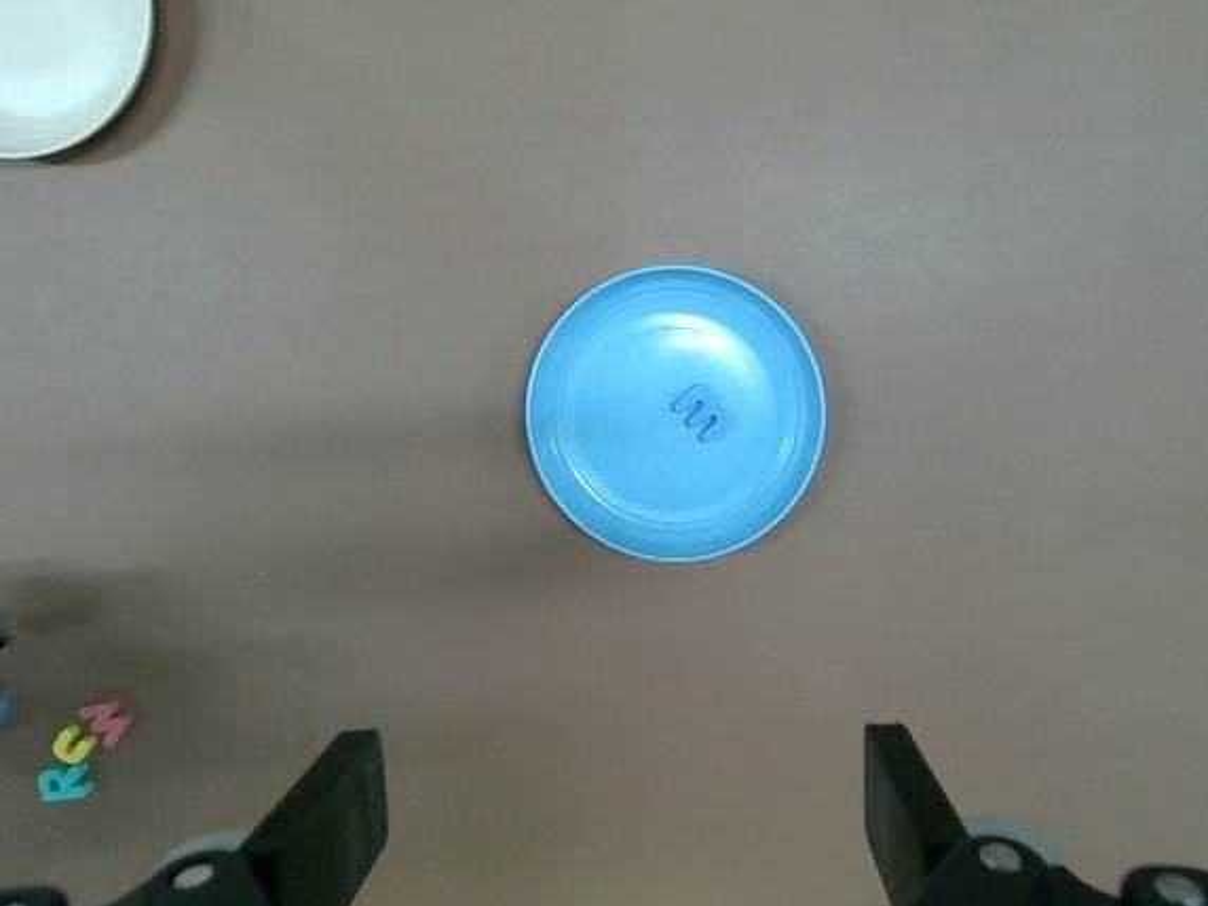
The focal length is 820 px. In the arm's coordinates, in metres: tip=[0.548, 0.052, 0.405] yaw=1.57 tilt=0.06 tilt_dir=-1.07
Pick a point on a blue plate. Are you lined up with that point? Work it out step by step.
Blue plate: pixel (615, 461)
Going straight down, the gripper lands at: (687, 444)
Offset right in the picture ~ -0.049 m
Offset up in the picture ~ -0.011 m
Picture right, in the arm's axes = (cos(yaw), sin(yaw)) = (cos(1.57), sin(1.57)) = (0.001, 1.000)
Picture up, in the arm's axes = (-sin(yaw), cos(yaw)) = (-1.000, 0.001)
Move = offset right * picture right + offset up * picture up = -0.049 * (0.001, 1.000) + (-0.011) * (-1.000, 0.001) = (0.011, -0.049) m
Target = tip + move = (0.548, 0.052) + (0.011, -0.049) = (0.559, 0.003) m
Length of the move = sqrt(0.011**2 + (-0.049)**2) = 0.050 m
Lined up (within 0.02 m)? 0.050 >= 0.02, so no
